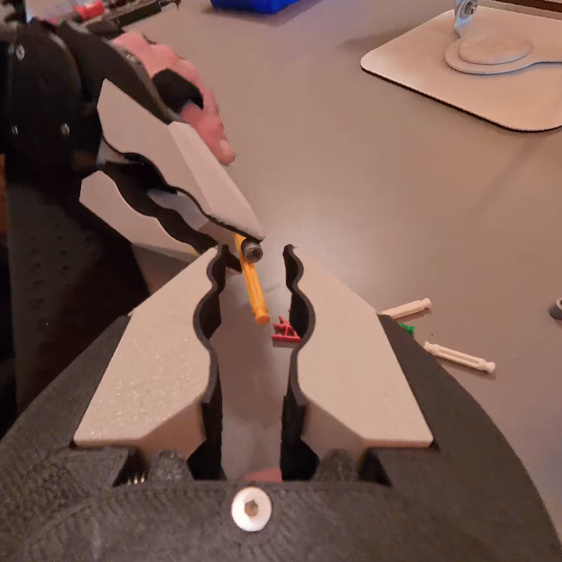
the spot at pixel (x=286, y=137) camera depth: 340 mm
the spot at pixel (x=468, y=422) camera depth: 69 mm
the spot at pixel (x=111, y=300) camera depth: 231 mm
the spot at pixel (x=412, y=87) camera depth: 342 mm
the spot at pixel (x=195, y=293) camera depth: 100 mm
